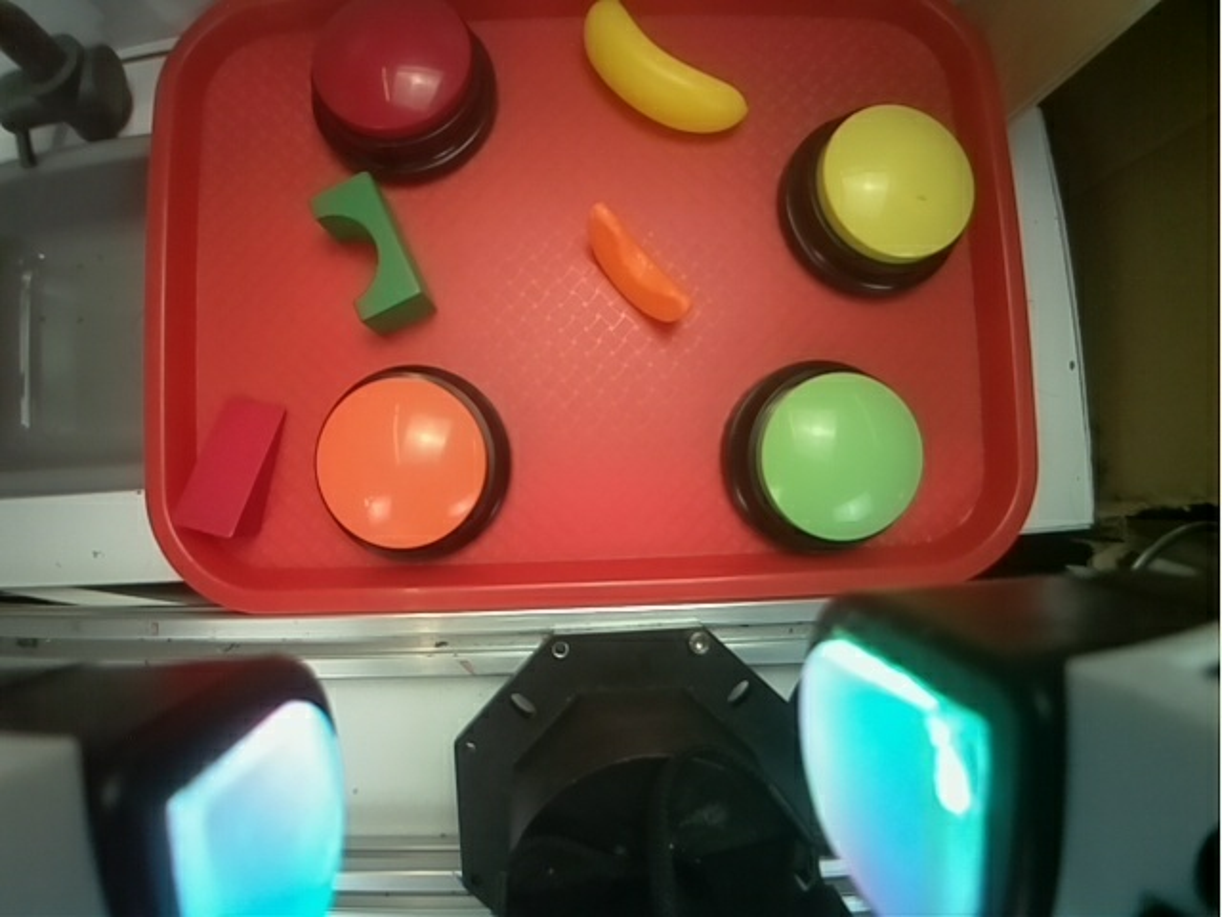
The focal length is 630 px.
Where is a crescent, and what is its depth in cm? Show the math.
Location: (640, 266)
Edge pixels: (589, 223), (678, 322)
Span in the image = sqrt((678 - 589)^2 + (322 - 223)^2) = 133 px
Real span: about 6.2 cm
Depth = focal length * real span / span in the image = 630 * 6.2 / 133 = 29.4 cm
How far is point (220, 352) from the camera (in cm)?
29.6
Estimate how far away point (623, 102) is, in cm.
30.3
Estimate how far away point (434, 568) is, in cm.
29.1
